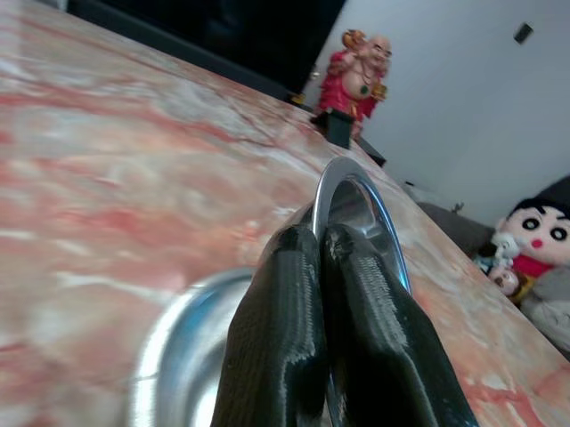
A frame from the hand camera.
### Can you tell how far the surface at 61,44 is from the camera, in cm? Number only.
51.7

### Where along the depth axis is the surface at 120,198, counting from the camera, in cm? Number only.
29.3

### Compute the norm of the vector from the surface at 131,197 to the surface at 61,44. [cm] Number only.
37.5

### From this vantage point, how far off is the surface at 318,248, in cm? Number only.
8.6

